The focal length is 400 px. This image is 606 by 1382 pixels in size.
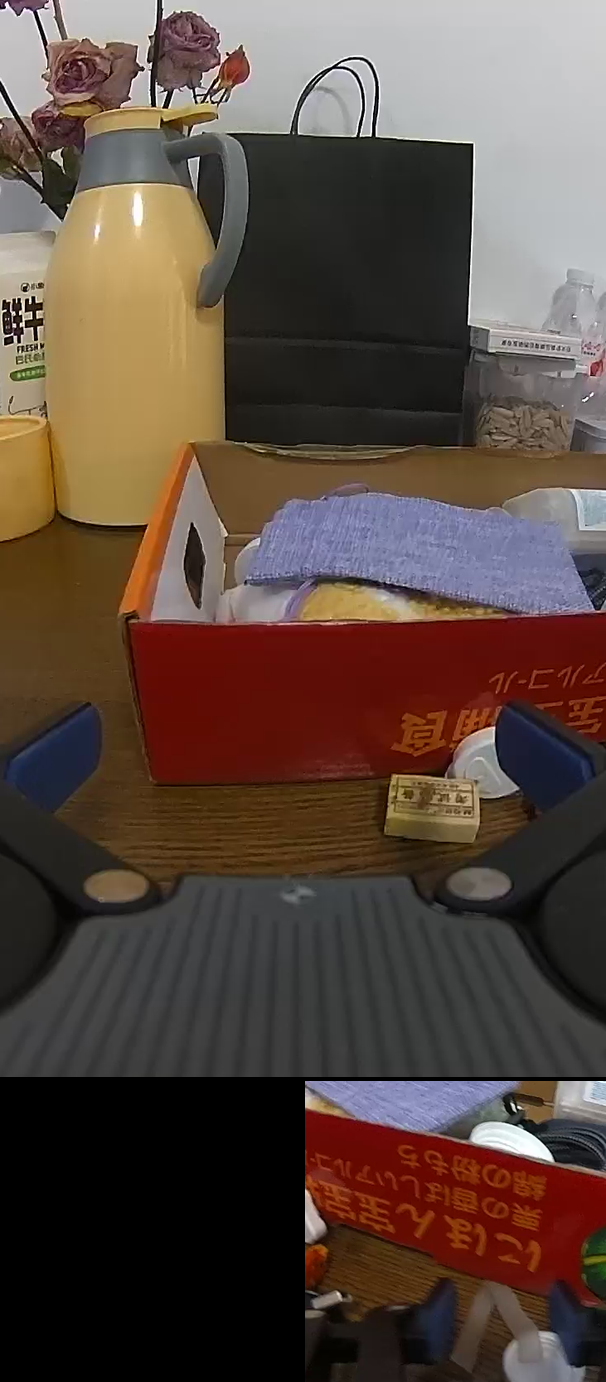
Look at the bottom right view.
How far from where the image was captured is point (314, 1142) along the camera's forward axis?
6.89 inches

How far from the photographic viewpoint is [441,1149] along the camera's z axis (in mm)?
147

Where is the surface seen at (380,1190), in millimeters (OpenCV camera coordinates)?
(-33, -18, 176)

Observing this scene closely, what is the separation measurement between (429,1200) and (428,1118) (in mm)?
52

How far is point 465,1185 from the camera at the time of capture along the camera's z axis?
0.15m

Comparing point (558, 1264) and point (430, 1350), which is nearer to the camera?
point (430, 1350)

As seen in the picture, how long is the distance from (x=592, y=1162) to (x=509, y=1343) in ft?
0.33

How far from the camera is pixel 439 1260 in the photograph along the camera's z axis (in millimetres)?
190

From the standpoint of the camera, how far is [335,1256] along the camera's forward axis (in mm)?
198

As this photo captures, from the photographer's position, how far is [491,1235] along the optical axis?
0.17 meters

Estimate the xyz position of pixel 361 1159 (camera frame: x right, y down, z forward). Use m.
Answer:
(-0.041, -0.030, 0.168)

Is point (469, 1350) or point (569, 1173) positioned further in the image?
point (469, 1350)

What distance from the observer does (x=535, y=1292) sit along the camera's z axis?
177 millimetres

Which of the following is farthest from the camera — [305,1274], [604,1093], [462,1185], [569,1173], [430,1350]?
[604,1093]

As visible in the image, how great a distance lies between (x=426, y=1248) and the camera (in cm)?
18.8

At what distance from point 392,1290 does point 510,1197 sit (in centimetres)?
7.2

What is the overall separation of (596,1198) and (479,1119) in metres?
0.11

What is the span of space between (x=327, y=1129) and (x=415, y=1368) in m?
0.10

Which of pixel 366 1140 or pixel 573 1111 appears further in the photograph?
pixel 573 1111

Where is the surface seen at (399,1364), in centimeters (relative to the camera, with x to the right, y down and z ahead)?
(-1.1, 2.5, 7.3)

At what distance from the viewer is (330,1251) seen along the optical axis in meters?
0.20

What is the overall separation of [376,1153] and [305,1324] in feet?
0.30

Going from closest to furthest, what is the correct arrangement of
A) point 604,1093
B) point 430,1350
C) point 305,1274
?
point 430,1350 → point 305,1274 → point 604,1093
